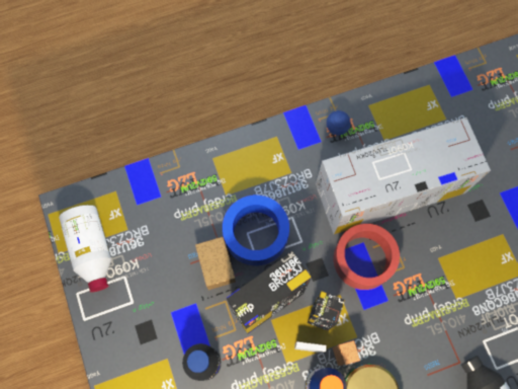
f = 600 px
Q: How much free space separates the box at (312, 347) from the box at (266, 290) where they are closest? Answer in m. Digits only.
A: 0.056
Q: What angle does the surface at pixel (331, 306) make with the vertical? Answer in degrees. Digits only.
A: 90
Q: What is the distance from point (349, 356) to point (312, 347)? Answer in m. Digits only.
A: 0.061
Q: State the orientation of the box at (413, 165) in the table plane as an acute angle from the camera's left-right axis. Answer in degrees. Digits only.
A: 18
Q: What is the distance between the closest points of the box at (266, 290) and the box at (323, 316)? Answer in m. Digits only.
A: 0.021
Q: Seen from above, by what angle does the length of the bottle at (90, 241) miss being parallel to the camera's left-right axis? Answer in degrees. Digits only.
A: 70
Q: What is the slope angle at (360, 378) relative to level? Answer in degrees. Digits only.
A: 0
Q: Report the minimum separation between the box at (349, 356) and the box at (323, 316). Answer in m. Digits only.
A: 0.027
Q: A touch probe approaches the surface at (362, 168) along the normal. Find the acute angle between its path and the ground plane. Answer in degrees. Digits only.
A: 90
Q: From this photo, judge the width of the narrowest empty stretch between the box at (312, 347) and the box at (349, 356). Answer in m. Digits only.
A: 0.016
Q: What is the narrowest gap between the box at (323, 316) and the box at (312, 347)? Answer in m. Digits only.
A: 0.028
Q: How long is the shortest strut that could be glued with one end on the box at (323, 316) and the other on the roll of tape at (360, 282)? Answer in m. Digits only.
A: 0.046
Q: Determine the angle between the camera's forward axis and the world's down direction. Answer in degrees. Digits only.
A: 17
